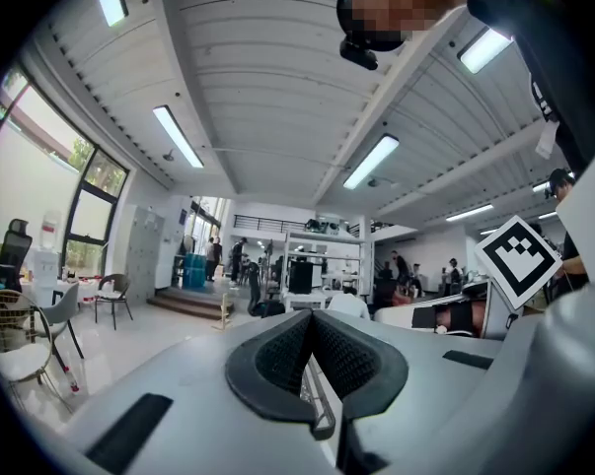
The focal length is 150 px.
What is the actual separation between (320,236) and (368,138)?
196.4 cm

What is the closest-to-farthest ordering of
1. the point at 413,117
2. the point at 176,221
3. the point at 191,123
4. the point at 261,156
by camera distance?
the point at 413,117
the point at 191,123
the point at 261,156
the point at 176,221

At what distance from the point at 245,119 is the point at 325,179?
5.530 ft

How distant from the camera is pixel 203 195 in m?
3.364

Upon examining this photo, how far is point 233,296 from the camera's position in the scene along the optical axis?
3.472 m

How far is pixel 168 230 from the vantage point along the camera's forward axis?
11.125ft

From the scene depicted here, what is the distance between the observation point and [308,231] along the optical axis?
329.9cm

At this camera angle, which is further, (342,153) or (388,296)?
(388,296)

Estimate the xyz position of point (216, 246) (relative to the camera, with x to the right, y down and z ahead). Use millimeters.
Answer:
(-2939, 338, 5095)

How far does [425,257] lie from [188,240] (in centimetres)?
844.6

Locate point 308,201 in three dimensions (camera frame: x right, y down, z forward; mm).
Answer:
(268, -906, 3669)

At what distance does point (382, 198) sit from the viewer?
124.69 inches

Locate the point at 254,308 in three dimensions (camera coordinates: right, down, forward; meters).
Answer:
(-0.666, 1.082, 2.104)

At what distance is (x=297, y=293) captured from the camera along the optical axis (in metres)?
2.130

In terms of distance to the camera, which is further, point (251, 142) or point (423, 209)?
point (423, 209)

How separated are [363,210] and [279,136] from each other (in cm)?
289.2

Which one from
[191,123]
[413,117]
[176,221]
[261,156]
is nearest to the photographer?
[413,117]

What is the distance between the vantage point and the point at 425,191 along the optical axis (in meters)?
2.336

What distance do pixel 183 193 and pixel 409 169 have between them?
5041 mm

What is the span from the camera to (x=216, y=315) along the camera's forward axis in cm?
242.2

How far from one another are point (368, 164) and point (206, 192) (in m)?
3.550

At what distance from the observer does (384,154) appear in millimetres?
1463

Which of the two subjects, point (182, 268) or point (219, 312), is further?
point (182, 268)
